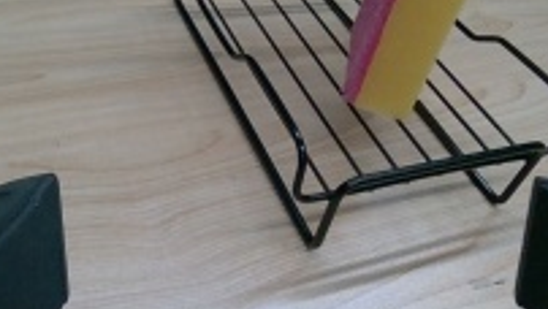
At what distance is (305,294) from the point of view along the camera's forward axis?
237mm

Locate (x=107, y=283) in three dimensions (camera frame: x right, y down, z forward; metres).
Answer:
(-0.064, 0.049, 0.219)

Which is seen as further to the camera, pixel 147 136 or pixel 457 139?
pixel 457 139

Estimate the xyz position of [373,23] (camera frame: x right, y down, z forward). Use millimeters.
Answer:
(40, -54, 248)

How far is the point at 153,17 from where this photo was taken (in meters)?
0.35

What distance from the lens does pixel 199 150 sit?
0.28 m

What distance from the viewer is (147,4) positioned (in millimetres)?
355

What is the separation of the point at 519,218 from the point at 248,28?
0.18 meters

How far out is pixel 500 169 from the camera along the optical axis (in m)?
0.32

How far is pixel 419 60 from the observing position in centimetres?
24.9

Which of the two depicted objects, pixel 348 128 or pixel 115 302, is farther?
pixel 348 128

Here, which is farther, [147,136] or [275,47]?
[275,47]

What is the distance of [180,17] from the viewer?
352 mm

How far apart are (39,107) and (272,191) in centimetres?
11.8

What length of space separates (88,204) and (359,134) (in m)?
0.15

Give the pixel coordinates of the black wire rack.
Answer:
[424, 174]

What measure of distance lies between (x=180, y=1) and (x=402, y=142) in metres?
0.16

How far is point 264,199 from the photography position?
0.27m
